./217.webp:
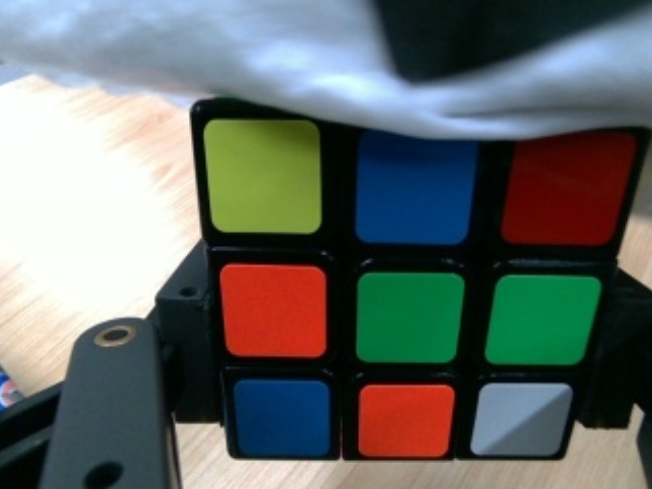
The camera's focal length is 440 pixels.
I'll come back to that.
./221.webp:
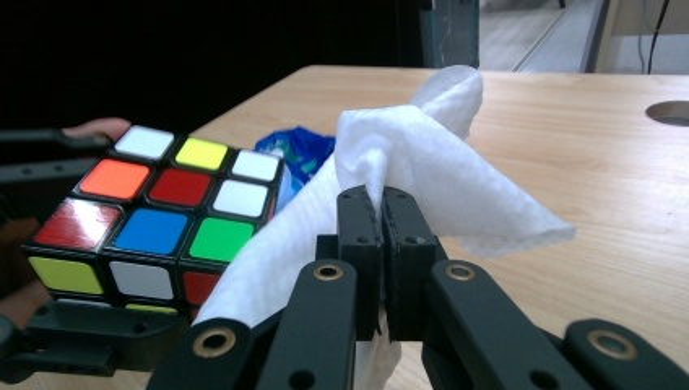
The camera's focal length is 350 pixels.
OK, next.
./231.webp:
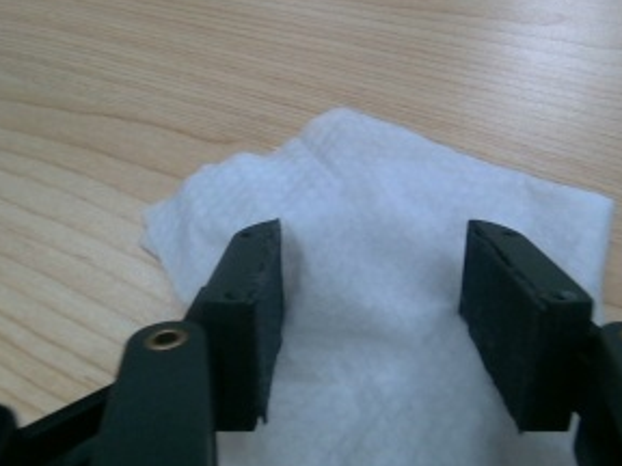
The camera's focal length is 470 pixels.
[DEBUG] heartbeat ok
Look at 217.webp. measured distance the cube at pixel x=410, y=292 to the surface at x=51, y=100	0.42 m.
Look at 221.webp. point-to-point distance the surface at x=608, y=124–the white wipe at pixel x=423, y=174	0.32 m.
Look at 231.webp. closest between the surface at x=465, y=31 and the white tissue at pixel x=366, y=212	The white tissue at pixel x=366, y=212.
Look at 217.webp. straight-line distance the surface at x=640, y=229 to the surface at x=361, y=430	0.22 m.
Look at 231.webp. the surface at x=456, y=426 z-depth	0.08 m.
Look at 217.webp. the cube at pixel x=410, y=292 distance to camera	0.07 m.
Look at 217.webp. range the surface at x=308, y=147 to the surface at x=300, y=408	0.04 m.
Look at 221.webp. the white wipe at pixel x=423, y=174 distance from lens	0.10 m.
